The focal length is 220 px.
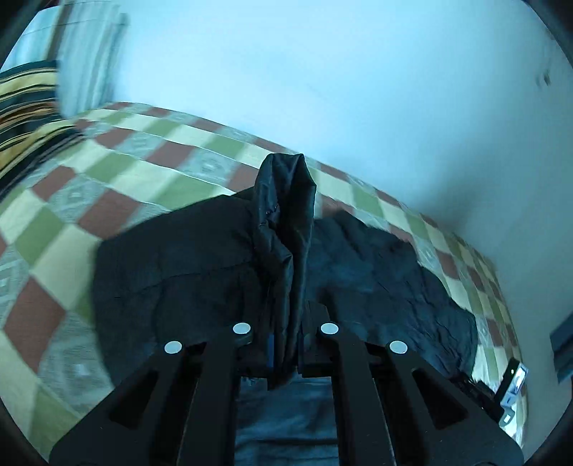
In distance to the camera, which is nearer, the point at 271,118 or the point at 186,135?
the point at 186,135

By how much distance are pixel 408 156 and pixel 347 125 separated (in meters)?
0.210

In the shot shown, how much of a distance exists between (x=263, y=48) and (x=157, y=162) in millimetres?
404

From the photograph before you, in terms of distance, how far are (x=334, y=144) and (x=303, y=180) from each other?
0.509 meters

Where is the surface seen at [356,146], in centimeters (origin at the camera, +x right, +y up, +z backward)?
(20.3, 25.3, -57.7)

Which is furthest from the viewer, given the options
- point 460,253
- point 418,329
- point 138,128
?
point 460,253

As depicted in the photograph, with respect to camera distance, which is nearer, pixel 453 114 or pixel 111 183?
pixel 111 183

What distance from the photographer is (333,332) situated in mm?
77

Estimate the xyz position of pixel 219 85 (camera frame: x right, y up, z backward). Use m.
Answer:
(-0.187, 0.424, -0.503)

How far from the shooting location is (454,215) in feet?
2.149

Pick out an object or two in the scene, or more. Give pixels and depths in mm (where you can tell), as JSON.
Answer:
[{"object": "jacket", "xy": [287, 222]}, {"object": "garment", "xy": [376, 287], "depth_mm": 311}]

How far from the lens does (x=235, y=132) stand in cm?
55.2

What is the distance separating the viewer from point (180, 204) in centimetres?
32.1

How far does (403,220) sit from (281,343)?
0.546m

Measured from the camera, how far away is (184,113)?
1.828 ft

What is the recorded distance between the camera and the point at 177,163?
1.266 feet

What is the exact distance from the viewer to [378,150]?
573 millimetres

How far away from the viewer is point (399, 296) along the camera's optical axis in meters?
0.313
